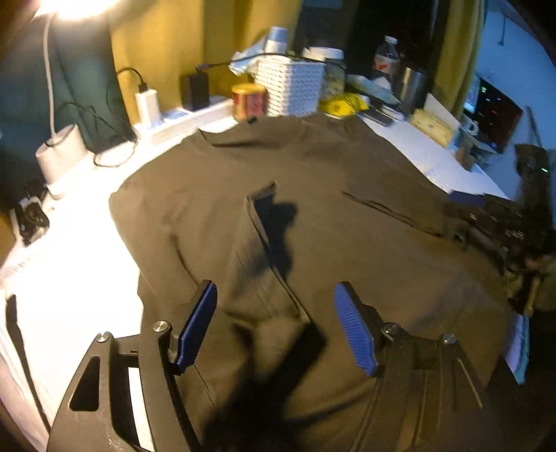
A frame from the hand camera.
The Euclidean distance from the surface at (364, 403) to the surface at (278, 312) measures 0.10 m.
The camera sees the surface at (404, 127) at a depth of 0.41 m.
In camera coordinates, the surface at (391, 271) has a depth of 0.18 m.
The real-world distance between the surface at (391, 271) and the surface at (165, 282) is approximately 0.20 m.
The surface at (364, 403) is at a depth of 0.11 m.
